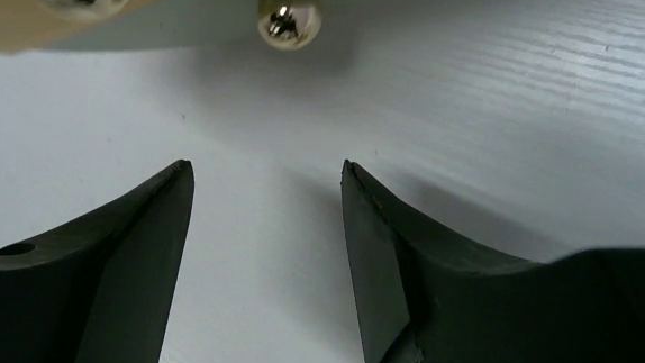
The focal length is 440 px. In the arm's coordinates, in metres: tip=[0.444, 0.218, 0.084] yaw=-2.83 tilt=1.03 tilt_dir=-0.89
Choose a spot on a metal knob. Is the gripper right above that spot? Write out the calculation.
Metal knob: at (289, 9)
Going straight down, the gripper lands at: (342, 164)
Error right in the picture ≈ 0.008 m (measured in the arm's xy plane; from this camera angle, the point appears left of the landing spot)
Error up in the picture ≈ 0.054 m
Picture right, in the arm's axes = (cos(yaw), sin(yaw)) = (cos(-2.83), sin(-2.83)) = (-0.952, -0.307)
Picture up, in the arm's axes = (-sin(yaw), cos(yaw)) = (0.307, -0.952)
Move = error right * picture right + error up * picture up = 0.008 * (-0.952, -0.307) + 0.054 * (0.307, -0.952) = (0.009, -0.054) m
Goal = tip + move = (0.444, 0.218) + (0.009, -0.054) = (0.453, 0.164) m
Distance to move = sqrt(0.009^2 + (-0.054)^2) = 0.055 m
Lined up (within 0.02 m)? 0.055 >= 0.02, so no
